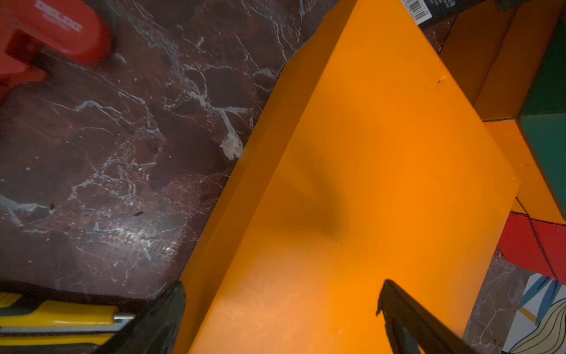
### Checking: how far is pixel [82, 66] from my camera right now?
15.2 cm

### What's the distance from my viewpoint to the yellow utility knife at [58, 321]?
15.1 cm

### How do pixel [434, 163] and pixel [225, 323] compare, which is closer to the camera?
Pixel [225, 323]

### In the actual world, pixel [82, 66] is how far from the yellow utility knife at [58, 321]?
18.4 cm

### Give me the direct distance from pixel [127, 50] to pixel [82, 75].
3.7 cm

### Relative to the camera, is pixel [82, 75] farther off than pixel [286, 282]?
Yes

### Pixel [182, 157] — depth?
18.7 cm

### What distance separates pixel [127, 50] from the camera?
16.1 cm

